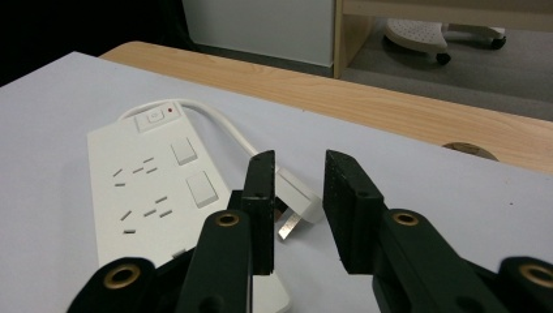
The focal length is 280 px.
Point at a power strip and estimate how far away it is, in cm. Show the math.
Position in the image: (159, 188)
Endpoints: (94, 211), (213, 163)
Size in the image = √((213 - 94)² + (211 - 163)²) = 128 px
Physical size ≈ 8.3 cm
Depth = focal length · physical size / size in the image = 280 · 8.3 / 128 = 18.2 cm
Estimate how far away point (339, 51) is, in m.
1.36
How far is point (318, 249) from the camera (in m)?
0.18
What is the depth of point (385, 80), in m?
1.39
